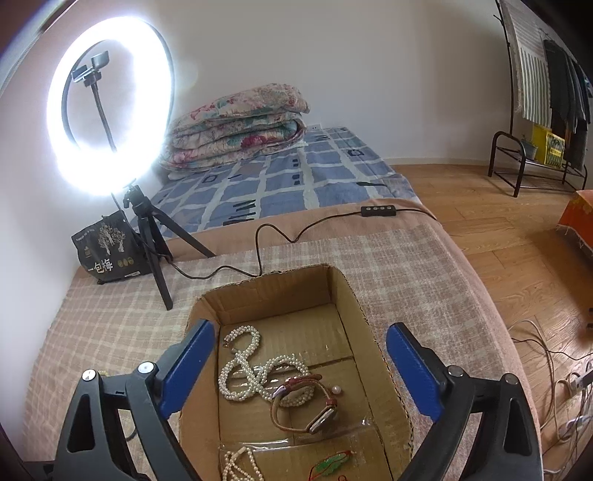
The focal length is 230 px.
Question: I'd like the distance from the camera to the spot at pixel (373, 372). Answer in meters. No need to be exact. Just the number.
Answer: 0.18

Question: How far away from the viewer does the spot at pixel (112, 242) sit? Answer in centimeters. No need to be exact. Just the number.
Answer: 37

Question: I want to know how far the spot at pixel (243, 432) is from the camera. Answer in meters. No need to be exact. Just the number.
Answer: 0.17

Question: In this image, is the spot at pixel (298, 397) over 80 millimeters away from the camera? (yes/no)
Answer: Yes

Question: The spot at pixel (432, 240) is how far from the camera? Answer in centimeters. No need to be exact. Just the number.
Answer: 33

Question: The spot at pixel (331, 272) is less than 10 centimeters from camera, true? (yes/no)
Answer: No

